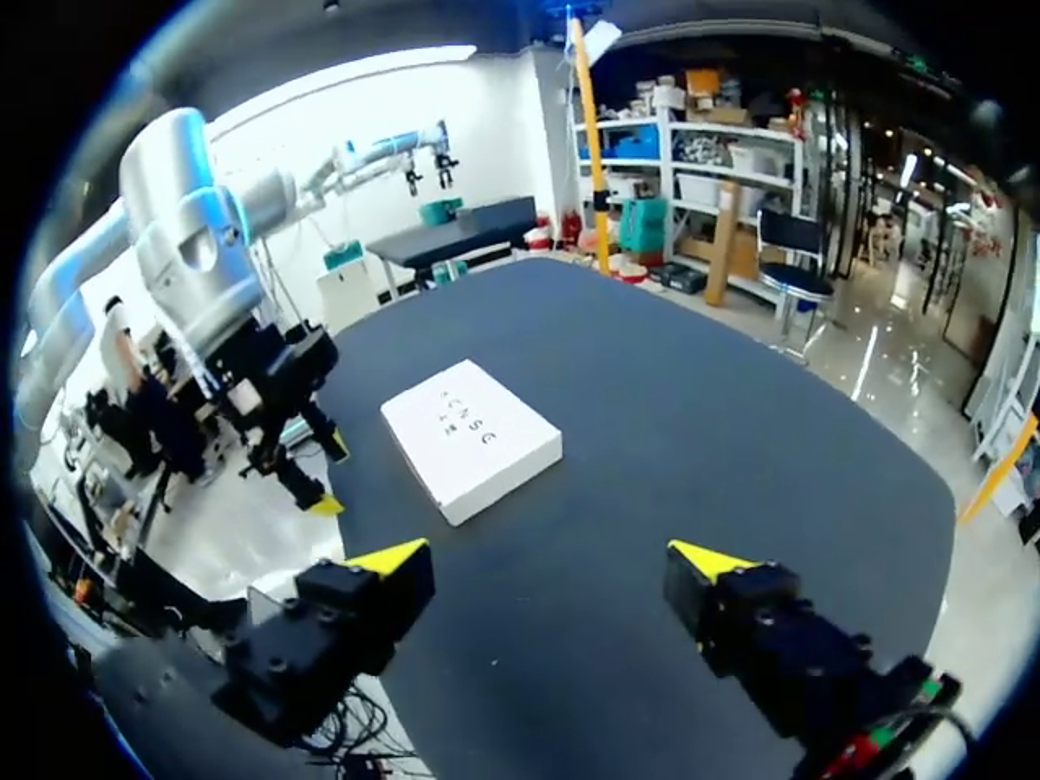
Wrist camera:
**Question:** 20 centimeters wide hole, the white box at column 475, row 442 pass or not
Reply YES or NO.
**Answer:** YES

